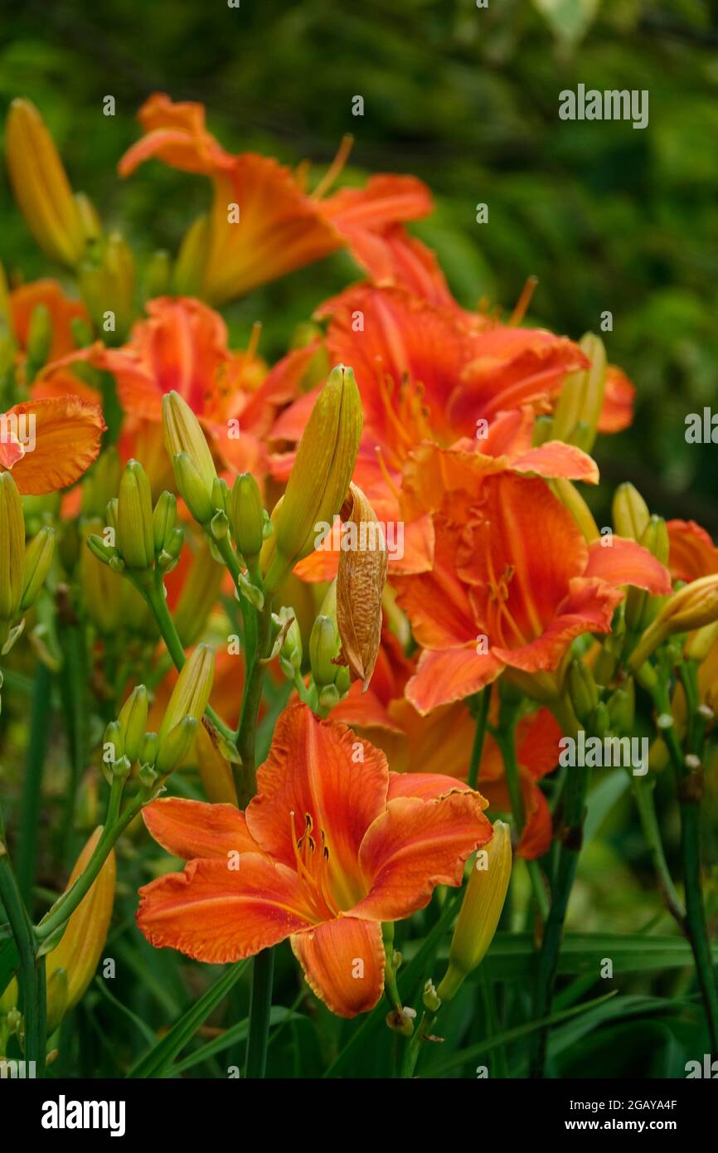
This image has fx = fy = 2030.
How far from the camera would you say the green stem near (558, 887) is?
0.739 metres
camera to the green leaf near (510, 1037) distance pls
0.674 metres
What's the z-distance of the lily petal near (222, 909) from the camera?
0.651 metres
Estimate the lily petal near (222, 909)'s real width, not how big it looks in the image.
0.033 metres
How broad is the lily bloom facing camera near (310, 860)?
0.120 metres
